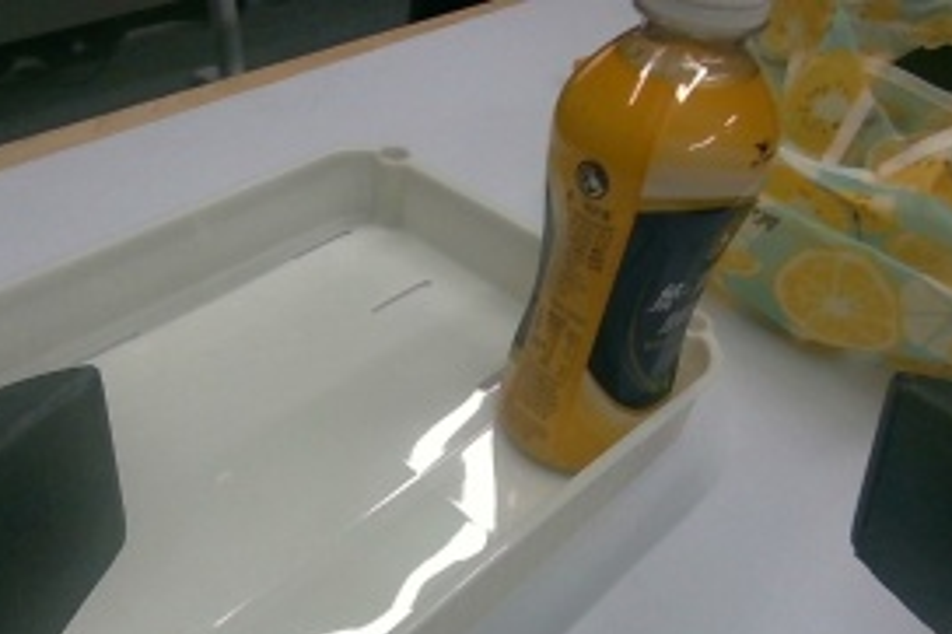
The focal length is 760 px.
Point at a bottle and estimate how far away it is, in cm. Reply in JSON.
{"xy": [666, 113], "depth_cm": 18.4}
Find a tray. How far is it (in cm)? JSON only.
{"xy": [292, 324], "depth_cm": 32.7}
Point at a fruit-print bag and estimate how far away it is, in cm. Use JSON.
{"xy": [950, 246], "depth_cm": 26.5}
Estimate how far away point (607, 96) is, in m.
0.190
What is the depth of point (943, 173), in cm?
26.9
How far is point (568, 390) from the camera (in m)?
0.251
